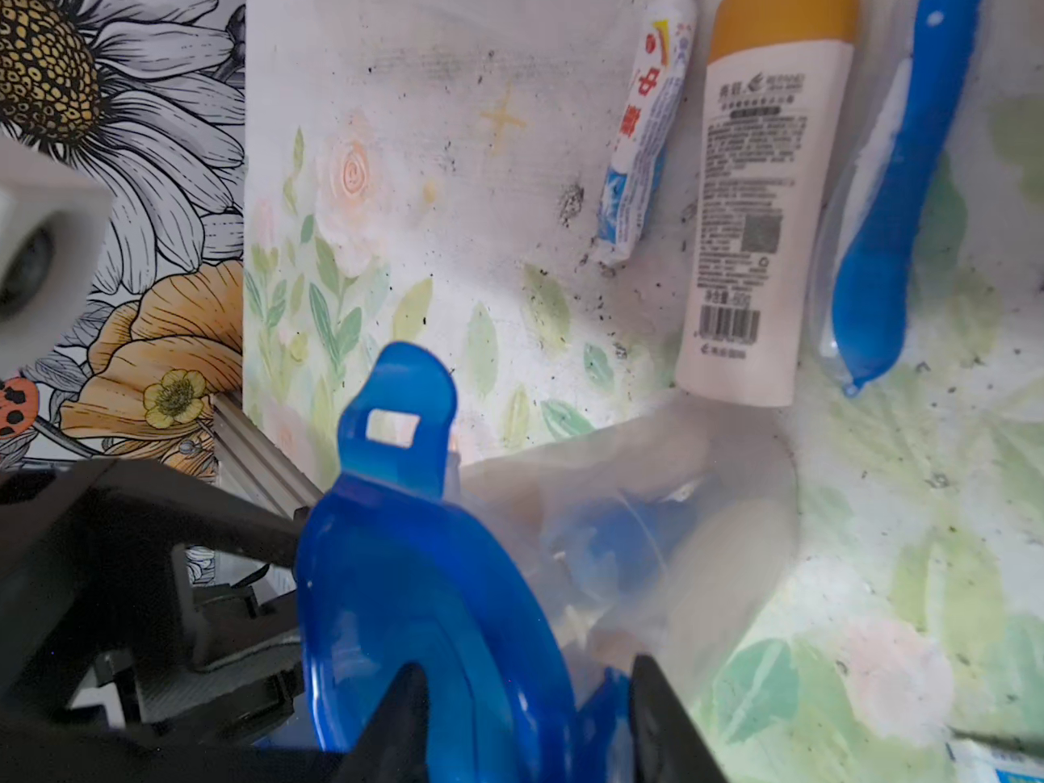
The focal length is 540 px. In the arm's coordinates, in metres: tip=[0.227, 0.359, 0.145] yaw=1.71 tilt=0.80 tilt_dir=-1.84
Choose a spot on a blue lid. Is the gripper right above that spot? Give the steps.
Blue lid: at (412, 584)
Where the gripper would land: (776, 487)
Offset right in the image ≈ -0.018 m
Offset up in the image ≈ 0.015 m, after correcting for the viewing angle (in raw pixels, the point is below the landing spot)
Image right, in the arm's axes = (cos(yaw), sin(yaw)) = (cos(1.71), sin(1.71)) = (-0.139, 0.990)
Image up, in the arm's axes = (-sin(yaw), cos(yaw)) = (-0.990, -0.139)
Move = offset right × image right + offset up × image up = -0.018 × (-0.139, 0.990) + 0.015 × (-0.990, -0.139) = (-0.012, -0.020) m
Goal = tip + move = (0.227, 0.359) + (-0.012, -0.020) = (0.215, 0.339) m
Distance to move = √((-0.012)² + (-0.020)²) = 0.023 m
Lined up (within 0.02 m)? 0.023 ≥ 0.02, so no
